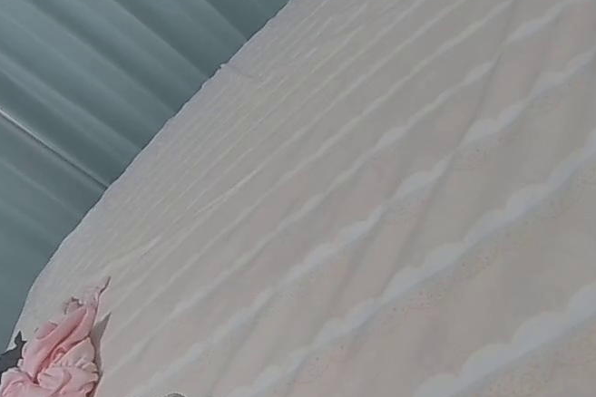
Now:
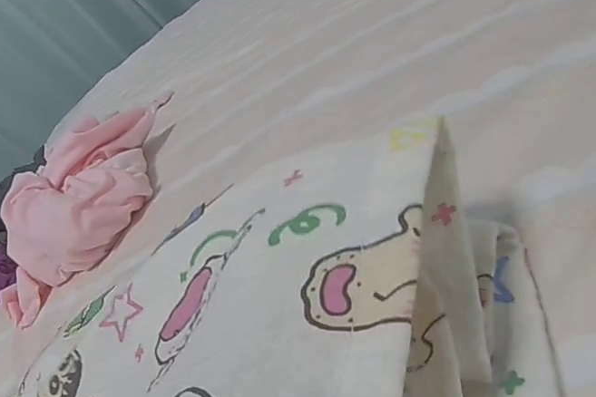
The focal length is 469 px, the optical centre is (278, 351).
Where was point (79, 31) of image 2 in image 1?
[32, 196]
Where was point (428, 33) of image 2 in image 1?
[237, 251]
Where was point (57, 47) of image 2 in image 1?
[18, 214]
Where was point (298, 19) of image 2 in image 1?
[180, 216]
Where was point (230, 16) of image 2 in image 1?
[144, 195]
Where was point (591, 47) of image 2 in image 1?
[304, 266]
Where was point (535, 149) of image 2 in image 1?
[264, 355]
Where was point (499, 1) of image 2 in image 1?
[275, 218]
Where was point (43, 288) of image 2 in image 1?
out of view
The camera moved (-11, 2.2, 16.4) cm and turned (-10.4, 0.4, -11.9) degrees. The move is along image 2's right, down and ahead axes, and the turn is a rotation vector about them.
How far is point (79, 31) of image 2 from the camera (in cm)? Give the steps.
Match in image 1: (32, 196)
Lens distortion: too large to triangulate
Depth ≈ 133.2 cm
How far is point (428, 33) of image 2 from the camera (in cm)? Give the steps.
Match in image 1: (237, 251)
Lens distortion: too large to triangulate
Depth ≈ 25.9 cm
